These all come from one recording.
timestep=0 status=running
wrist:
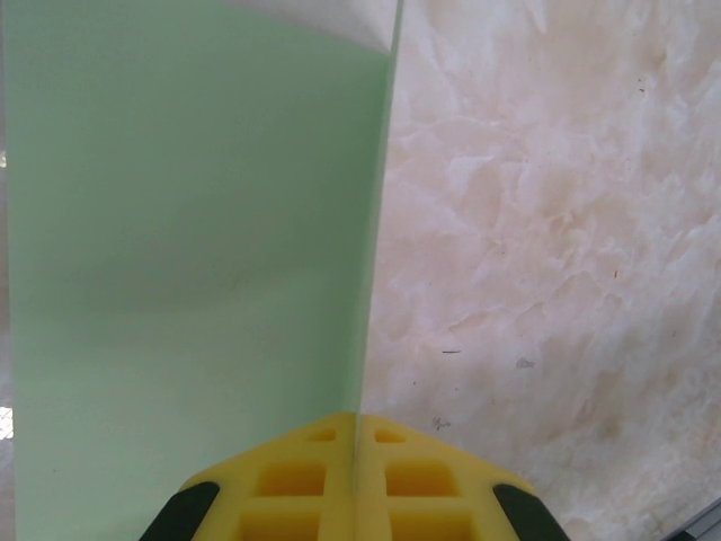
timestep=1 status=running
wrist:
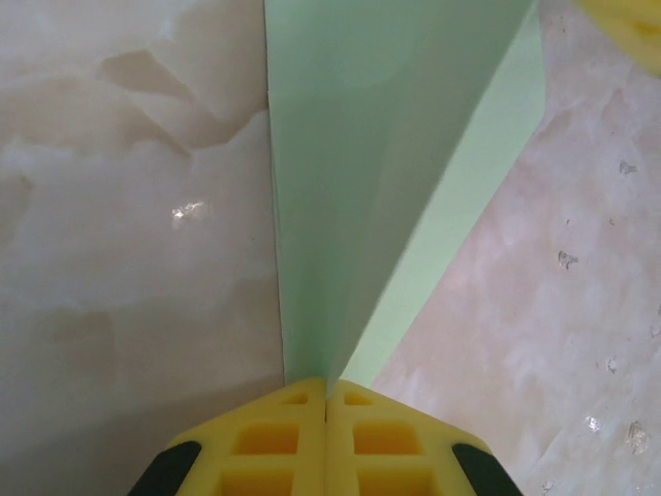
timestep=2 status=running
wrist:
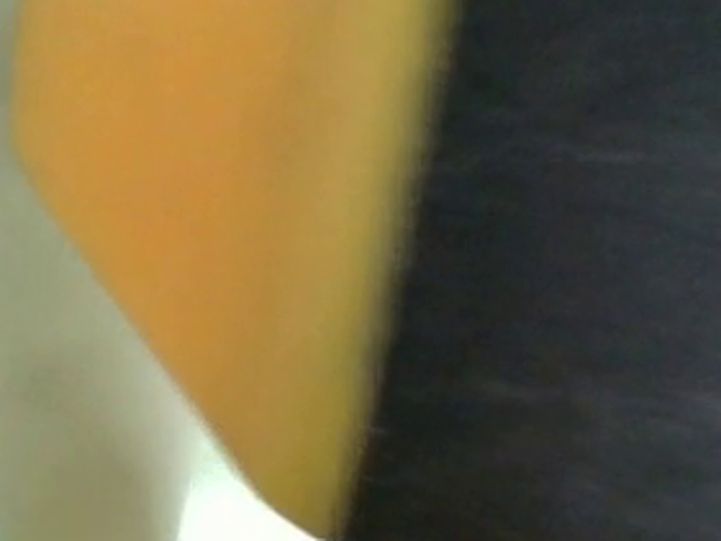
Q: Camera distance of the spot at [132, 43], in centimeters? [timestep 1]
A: Around 7 cm.
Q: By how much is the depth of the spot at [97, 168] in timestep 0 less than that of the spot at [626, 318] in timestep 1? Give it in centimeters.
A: 6 cm.
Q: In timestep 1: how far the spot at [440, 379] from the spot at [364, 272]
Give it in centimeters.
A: Around 4 cm.
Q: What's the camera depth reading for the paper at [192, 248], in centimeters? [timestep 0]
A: Around 12 cm.
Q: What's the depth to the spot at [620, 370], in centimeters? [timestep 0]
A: Around 26 cm.
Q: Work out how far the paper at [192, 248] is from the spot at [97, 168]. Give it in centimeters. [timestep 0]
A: Around 3 cm.
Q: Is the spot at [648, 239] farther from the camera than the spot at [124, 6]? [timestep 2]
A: No.
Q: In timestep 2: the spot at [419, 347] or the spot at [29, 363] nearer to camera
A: The spot at [419, 347].
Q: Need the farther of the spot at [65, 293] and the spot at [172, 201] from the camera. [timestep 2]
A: The spot at [65, 293].
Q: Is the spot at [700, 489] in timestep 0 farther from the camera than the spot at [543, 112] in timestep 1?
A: Yes.
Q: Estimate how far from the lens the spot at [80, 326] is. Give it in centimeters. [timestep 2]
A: Around 9 cm.
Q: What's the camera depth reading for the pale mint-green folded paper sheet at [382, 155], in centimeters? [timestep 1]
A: Around 10 cm.
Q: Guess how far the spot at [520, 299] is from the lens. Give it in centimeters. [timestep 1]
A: Around 13 cm.
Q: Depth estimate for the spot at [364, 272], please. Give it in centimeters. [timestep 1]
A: Around 10 cm.
